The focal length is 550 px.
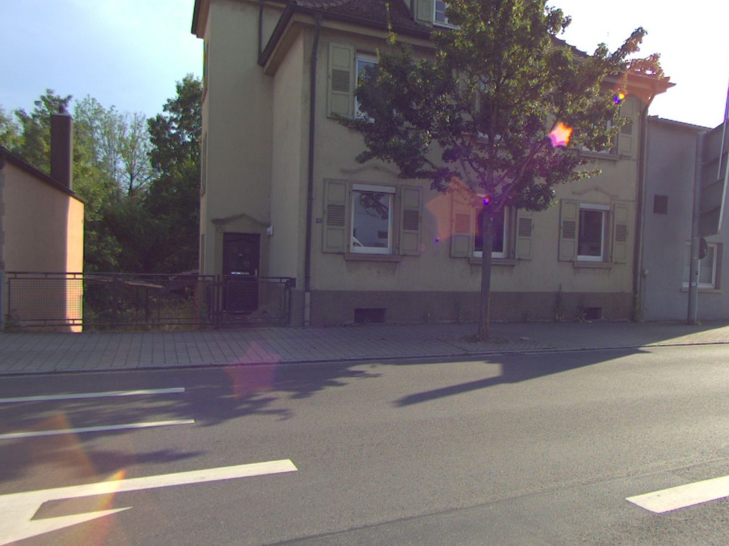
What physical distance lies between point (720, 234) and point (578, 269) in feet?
18.8

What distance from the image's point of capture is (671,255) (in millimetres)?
15989

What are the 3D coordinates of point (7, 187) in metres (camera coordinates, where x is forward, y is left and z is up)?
(11.00, 7.02, 1.62)

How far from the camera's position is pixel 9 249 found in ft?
37.0

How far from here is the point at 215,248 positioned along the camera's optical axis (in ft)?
48.5

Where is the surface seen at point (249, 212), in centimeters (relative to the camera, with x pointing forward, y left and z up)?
(1506, 313, 159)

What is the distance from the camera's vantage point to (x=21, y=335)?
9448 millimetres

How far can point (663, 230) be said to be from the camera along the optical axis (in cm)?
1586

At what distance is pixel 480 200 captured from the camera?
10971mm

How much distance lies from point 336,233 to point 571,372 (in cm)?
617

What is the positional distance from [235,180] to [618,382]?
1101 centimetres

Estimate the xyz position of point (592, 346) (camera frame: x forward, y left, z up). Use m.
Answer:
(10.48, -4.45, -1.38)

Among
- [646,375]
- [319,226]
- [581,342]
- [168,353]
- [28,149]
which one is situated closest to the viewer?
[646,375]

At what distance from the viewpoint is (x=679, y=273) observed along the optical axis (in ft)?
54.0

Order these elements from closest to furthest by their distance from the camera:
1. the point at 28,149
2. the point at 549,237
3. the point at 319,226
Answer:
the point at 319,226 < the point at 549,237 < the point at 28,149

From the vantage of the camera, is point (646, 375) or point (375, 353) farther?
point (375, 353)

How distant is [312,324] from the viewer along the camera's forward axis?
38.3 feet

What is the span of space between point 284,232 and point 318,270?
1392 mm

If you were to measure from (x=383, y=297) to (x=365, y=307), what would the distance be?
0.49m

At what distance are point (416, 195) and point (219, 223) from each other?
5486mm

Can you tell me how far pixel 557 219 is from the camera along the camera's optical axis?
14416 mm

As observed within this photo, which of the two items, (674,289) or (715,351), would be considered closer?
(715,351)
